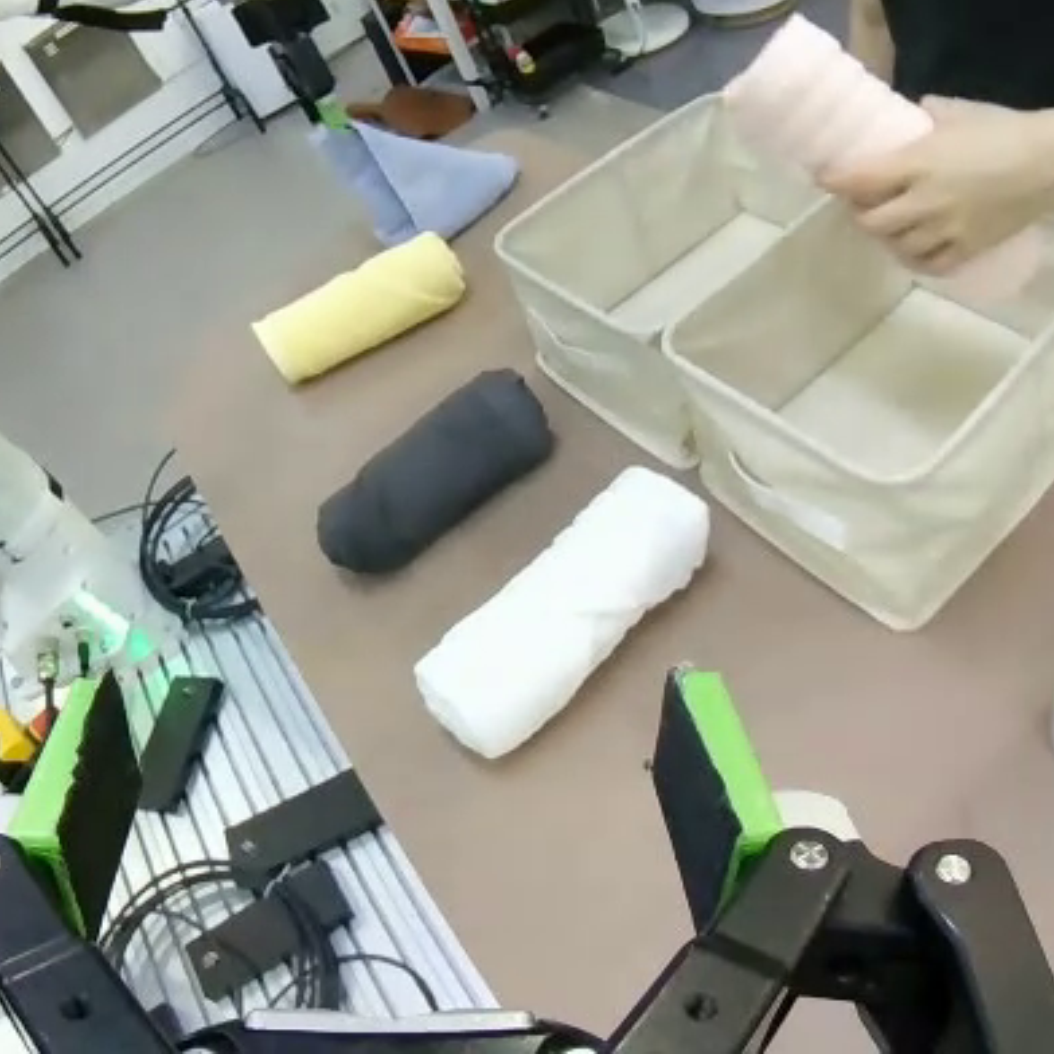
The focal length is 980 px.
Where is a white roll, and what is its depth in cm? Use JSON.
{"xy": [520, 652], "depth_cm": 59.7}
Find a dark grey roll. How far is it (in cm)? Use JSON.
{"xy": [485, 436], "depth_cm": 76.4}
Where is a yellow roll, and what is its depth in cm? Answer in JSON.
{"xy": [401, 289], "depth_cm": 96.9}
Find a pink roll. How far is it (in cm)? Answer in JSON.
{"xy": [848, 106], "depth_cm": 47.4}
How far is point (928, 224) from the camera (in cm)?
47.3
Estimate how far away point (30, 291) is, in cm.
390.0
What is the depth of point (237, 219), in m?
3.498
